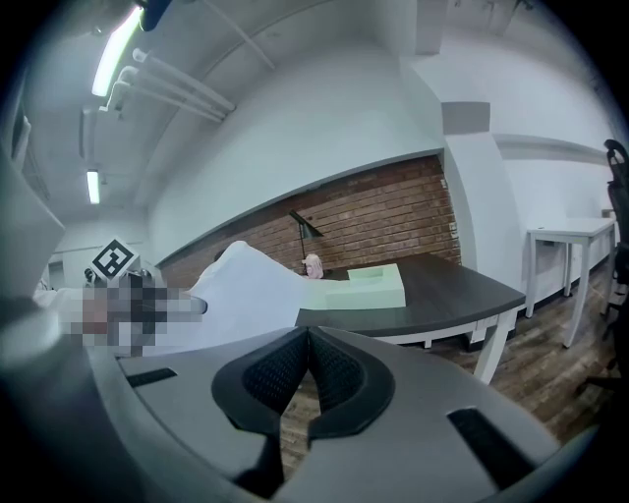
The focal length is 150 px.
<question>Figure out whether point (277, 260) or point (387, 145) is nearer the camera. Reply in plain English.</question>
<answer>Should be point (387, 145).</answer>
<question>Figure out whether point (279, 356) or point (445, 189) is nearer the camera. Reply in plain English.</question>
<answer>Should be point (279, 356).</answer>
<question>Figure out whether point (270, 172) or point (406, 212) is nearer the camera. Reply in plain English.</question>
<answer>Should be point (406, 212).</answer>
<question>Estimate the camera's range to point (299, 151). Report lengths in mm. Reply in plain English.</question>
<answer>Maybe 1008 mm.</answer>
